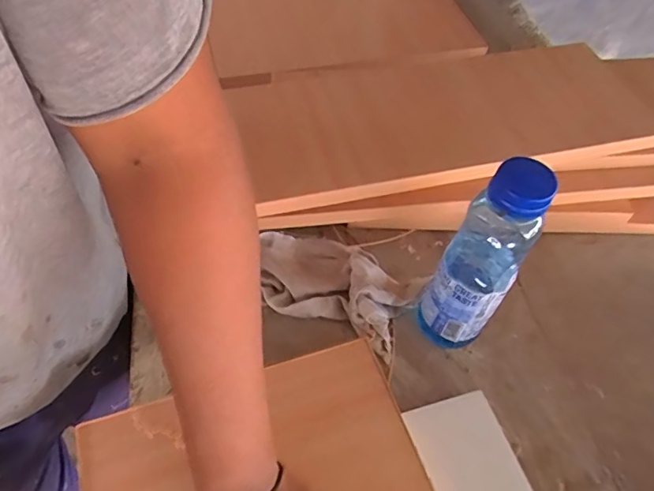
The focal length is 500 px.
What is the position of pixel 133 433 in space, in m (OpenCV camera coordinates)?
(-0.144, 0.141, 0.372)

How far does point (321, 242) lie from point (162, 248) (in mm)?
292

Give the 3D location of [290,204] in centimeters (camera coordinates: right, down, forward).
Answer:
(-3.4, -3.9, 47.3)

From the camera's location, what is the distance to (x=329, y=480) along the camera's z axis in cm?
35.3

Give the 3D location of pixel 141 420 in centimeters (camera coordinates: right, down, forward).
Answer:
(-14.1, 13.3, 37.9)

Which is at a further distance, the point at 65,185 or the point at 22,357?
the point at 22,357

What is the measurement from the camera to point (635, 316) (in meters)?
0.518

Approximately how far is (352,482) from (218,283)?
18.9cm

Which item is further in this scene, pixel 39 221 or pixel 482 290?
pixel 482 290

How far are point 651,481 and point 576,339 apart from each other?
132 mm

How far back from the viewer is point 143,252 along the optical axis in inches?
10.42

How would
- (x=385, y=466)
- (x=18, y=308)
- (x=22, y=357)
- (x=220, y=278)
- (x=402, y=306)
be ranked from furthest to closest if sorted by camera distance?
(x=402, y=306) > (x=385, y=466) > (x=22, y=357) > (x=18, y=308) > (x=220, y=278)

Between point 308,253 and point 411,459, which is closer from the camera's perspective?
point 411,459

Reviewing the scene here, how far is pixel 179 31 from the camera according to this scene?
0.735 ft

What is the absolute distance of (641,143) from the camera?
510 mm

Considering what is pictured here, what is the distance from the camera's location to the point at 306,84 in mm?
542

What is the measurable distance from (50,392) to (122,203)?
0.255m

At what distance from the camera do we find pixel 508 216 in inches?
13.18

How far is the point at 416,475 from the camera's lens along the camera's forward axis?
0.370 metres

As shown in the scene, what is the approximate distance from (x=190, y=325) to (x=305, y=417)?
155 mm

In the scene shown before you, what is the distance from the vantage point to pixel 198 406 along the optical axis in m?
0.289

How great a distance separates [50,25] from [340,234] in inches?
15.10

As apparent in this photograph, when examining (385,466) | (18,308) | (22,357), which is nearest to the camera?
(18,308)
